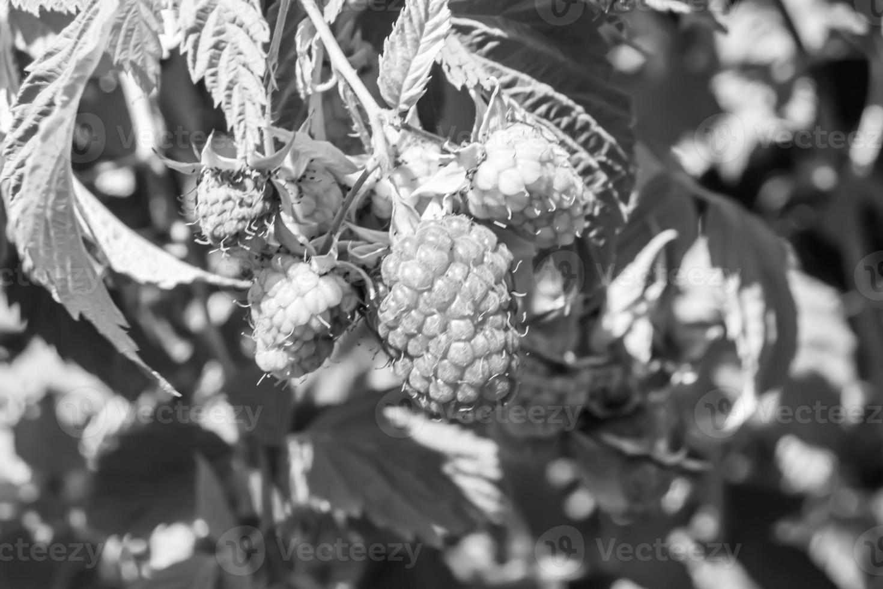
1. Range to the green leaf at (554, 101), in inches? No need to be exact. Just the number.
6
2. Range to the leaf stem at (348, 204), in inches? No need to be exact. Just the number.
6
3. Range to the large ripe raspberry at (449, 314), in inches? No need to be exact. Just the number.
6
